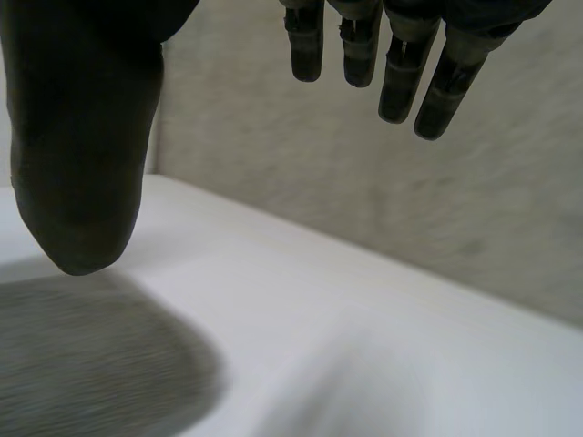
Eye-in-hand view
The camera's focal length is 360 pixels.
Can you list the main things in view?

dark robotic fingers, white surface, grey wall, grey rounded patch

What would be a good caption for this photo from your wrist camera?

A dark robotic hand hangs over a blurry white surface beside a grey wall.

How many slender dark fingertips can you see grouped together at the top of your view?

There are four.

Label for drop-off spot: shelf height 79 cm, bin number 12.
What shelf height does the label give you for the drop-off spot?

79 cm

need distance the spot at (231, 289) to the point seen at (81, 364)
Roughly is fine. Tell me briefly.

roughly 197 millimeters

